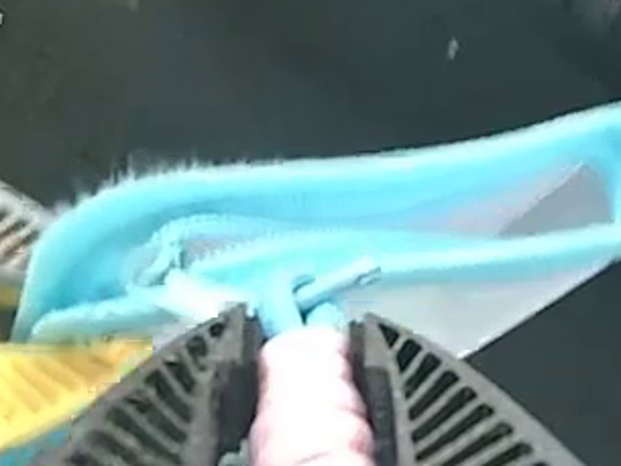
How far apart, point to point, are the surface at 320,114 and the surface at 398,403?
=> Approximately 36 cm.
Give the 3D distance separating the surface at 400,147 and the surface at 182,96.
=> Approximately 11 cm.
Which object lies further away from the lens, the surface at 400,9 or the surface at 88,131?
=> The surface at 400,9.
What's the depth of the surface at 182,96 in this frame?
=> Approximately 45 cm.
how far apart the surface at 400,9 and the surface at 88,131
=> Approximately 20 cm.
